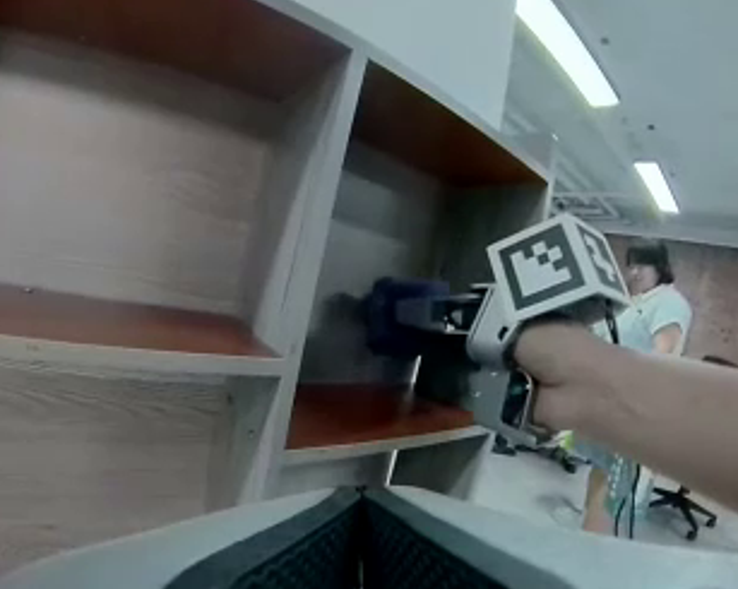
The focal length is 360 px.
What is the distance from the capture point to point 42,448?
0.24 m

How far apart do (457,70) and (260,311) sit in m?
0.43

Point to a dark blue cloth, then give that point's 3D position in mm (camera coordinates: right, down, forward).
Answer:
(397, 318), at (28, 23, 348)

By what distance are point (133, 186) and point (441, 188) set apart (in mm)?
347

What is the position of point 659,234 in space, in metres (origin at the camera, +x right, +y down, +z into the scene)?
(3.940, -0.847, 4.150)

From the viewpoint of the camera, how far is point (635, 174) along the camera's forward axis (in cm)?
336.9

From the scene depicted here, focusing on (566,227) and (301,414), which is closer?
(566,227)

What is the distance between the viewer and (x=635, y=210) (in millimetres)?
4149

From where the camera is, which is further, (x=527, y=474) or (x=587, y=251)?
(x=527, y=474)

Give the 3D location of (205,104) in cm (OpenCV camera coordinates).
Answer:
(-14.1, -16.6, 28.0)

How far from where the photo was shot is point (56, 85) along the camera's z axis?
210mm

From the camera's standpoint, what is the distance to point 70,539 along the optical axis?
0.25 m

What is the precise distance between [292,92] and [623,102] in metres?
3.24

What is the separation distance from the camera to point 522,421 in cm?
24.9

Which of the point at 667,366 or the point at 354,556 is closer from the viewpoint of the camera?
the point at 354,556

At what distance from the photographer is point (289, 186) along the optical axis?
0.25 m

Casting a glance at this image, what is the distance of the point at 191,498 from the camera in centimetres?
32.4

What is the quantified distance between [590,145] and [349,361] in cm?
385.0
